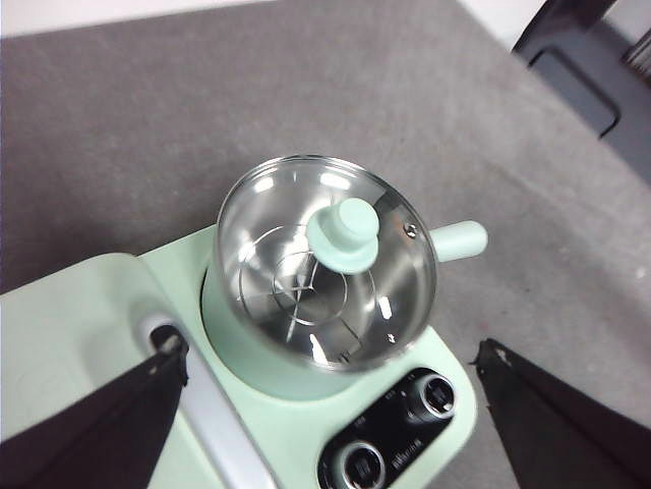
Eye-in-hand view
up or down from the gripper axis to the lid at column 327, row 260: down
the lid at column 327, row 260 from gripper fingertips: 158mm
